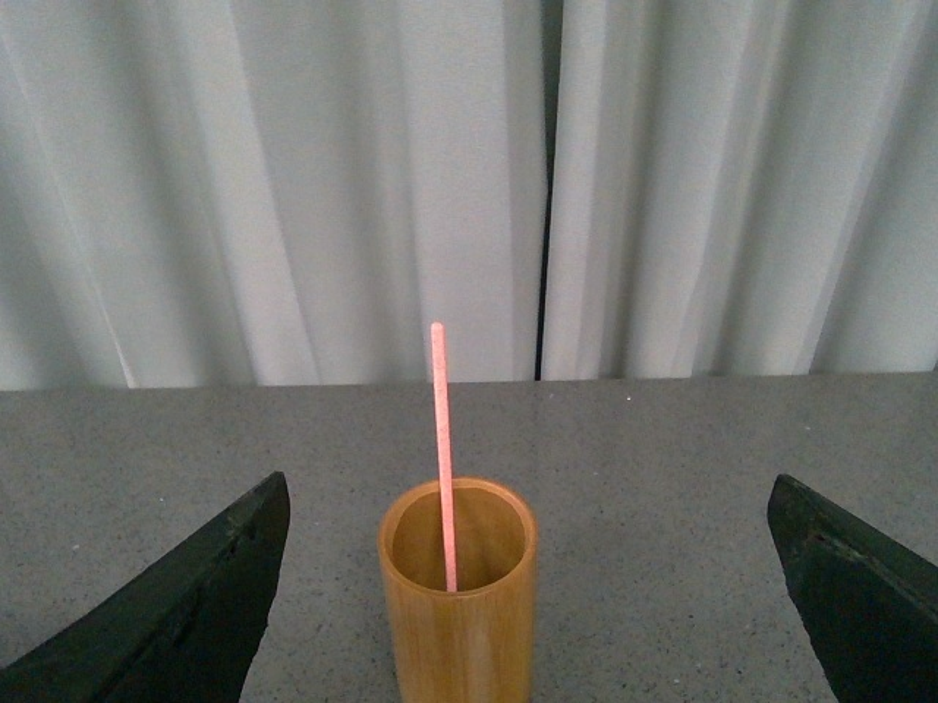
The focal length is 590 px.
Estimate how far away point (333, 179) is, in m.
0.55
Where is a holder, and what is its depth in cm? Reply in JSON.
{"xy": [458, 601], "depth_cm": 26.0}
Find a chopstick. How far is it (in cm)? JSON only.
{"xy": [443, 447], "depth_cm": 31.3}
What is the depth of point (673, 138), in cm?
54.7
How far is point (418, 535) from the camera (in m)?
0.32
